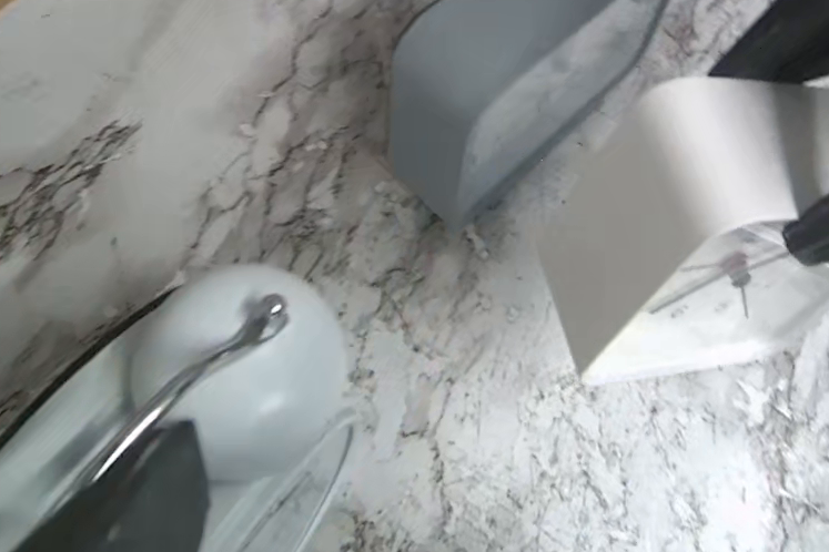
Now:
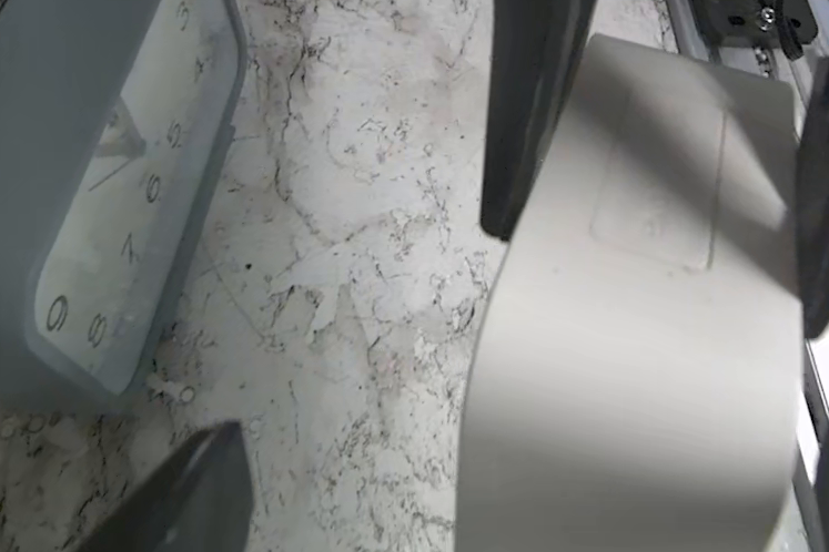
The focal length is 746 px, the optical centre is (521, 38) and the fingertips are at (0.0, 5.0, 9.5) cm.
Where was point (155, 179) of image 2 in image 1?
[547, 97]
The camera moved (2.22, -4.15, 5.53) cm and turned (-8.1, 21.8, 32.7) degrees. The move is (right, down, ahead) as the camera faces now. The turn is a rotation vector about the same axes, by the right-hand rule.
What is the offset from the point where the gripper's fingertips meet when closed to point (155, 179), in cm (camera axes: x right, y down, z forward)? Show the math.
In image 1: (547, 97)
Lens distortion: small
With the camera's turn undone = (547, 97) rotated by (8.1, -21.8, -32.7) degrees = (268, 54)
Shift in y = 54 - 179 = -125 px
Pixels from centre = 54 - 38 = 16 px
Depth = (focal length · move down - pixels from centre · move ahead) / shift = (746 · (-4.15) - 16 · 5.53) / (-125) = (-3095.9 - 88.48) / (-125) = -3184.38 / (-125) = 25.5 cm
Right of the camera ≈ -12.6 cm
Down from the camera ≈ 4.5 cm
From the fingertips = (right, down, depth) - fingertips = (-12.6, 4.5, 25.5) - (0.0, 5.0, 9.5) = (-12.6, -0.5, 16.0) cm
Between the fingers? no
